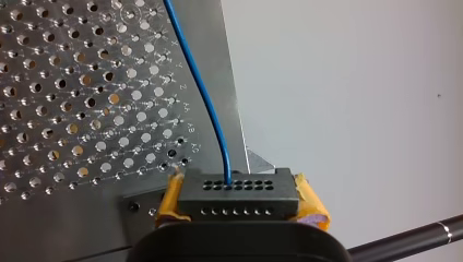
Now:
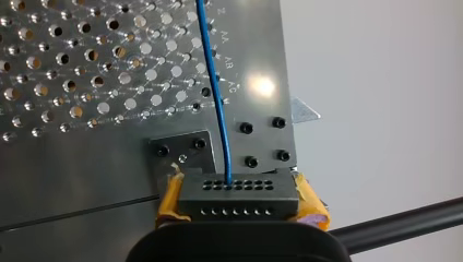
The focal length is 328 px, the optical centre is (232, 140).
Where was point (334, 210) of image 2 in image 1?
hidden
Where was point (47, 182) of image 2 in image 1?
[34, 238]
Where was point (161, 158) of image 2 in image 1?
[133, 213]
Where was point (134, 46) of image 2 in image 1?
[109, 118]
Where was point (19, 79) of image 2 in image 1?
[10, 152]
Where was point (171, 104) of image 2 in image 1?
[142, 165]
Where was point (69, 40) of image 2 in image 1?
[53, 118]
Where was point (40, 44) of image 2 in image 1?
[29, 122]
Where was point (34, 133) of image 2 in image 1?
[23, 197]
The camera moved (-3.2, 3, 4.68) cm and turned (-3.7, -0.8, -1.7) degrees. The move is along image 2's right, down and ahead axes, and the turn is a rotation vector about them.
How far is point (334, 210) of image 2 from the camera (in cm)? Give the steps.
Match in image 1: hidden, so can't triangulate
Estimated depth ≈ 35.3 cm
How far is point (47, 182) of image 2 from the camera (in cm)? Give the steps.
Match in image 1: (34, 238)
Lens distortion: small
Corrected for the turn = (34, 238) rotated by (3.7, 0.8, 1.7) degrees = (41, 209)
Parallax in y = 209 − 182 = 27 px
Pixels from centre = 209 − 140 = 69 px
Depth = (focal length × move down − pixels from centre × move ahead) ÷ parallax = (328 × 3 − 69 × 4.68) ÷ 27 = (984 − 322.92) ÷ 27 = 661.08 ÷ 27 = 24.5 cm
